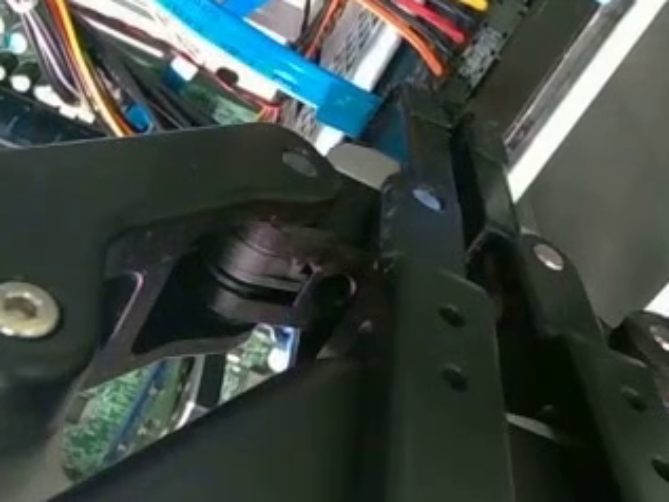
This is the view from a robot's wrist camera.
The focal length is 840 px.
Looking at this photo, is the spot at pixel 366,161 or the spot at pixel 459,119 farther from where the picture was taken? The spot at pixel 459,119.
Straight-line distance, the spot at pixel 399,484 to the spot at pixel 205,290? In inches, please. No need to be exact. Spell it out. Two inches.
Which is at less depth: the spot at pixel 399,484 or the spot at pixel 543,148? The spot at pixel 399,484.
